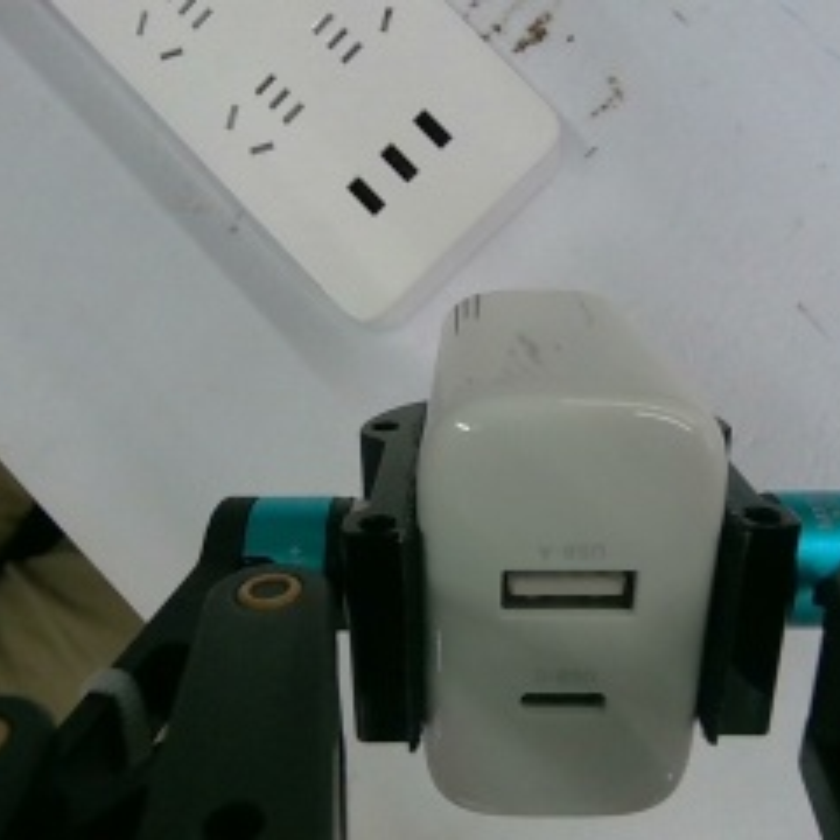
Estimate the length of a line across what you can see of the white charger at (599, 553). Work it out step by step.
True size ≈ 3.0 cm
Opposite edges: (425, 553), (715, 553)
Size in pixels = 715 - 425 = 290 px
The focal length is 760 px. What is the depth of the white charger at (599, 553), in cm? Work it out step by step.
Depth = focal length * true size / size in pixels = 760 * 3.0 / 290 = 7.9 cm
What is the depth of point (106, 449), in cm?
27.1
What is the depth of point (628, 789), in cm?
8.8
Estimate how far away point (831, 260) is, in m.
0.24
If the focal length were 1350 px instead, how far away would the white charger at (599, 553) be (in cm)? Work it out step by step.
Depth = focal length * true size / size in pixels = 1350 * 3.0 / 290 = 14.0 cm
